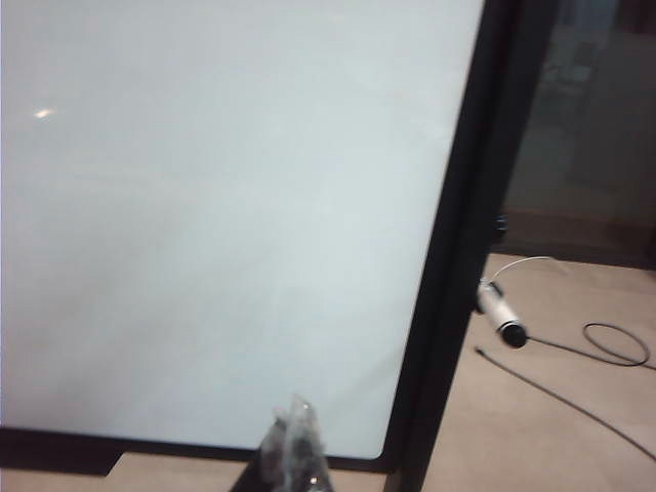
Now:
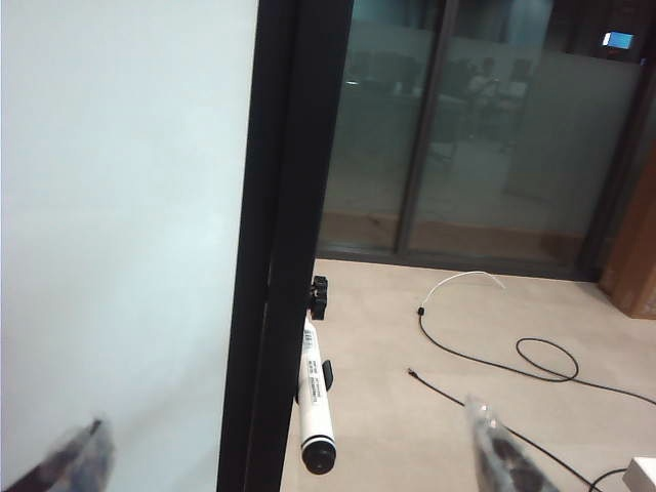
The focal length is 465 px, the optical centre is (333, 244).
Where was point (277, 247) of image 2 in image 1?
[478, 182]
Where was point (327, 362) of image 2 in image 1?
[491, 283]
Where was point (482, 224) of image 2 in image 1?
[545, 210]
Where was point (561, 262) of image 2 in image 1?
[628, 249]
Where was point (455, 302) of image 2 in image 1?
[518, 287]
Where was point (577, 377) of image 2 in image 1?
[647, 363]
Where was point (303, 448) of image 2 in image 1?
[502, 330]
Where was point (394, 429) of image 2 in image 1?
[464, 403]
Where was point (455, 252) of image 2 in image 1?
[517, 238]
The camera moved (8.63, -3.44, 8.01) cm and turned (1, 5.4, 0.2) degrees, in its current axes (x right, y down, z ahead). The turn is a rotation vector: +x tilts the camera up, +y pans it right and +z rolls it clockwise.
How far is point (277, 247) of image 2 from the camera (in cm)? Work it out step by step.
In image 1: (478, 182)
Lens distortion: small
Without the rotation = (478, 182) rotated by (-1, -5.4, -0.2) degrees = (431, 191)
Parallax in x = 431 - 277 = 154 px
Pixels from centre = 431 - 333 = 98 px
Depth = (focal length * move right - pixels from centre * move ahead) / parallax = (465 * 8.63 - 98 * 8.01) / 154 = (4012.95 - 784.98) / 154 = 3227.97 / 154 = 21.0 cm
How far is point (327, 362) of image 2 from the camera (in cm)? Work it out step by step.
In image 1: (491, 283)
Lens distortion: small
Without the rotation = (491, 283) rotated by (-1, -5.4, -0.2) degrees = (444, 290)
Parallax in x = 444 - 327 = 117 px
Pixels from centre = 444 - 333 = 111 px
Depth = (focal length * move right - pixels from centre * move ahead) / parallax = (465 * 8.63 - 111 * 8.01) / 117 = (4012.95 - 889.11) / 117 = 3123.84 / 117 = 26.7 cm
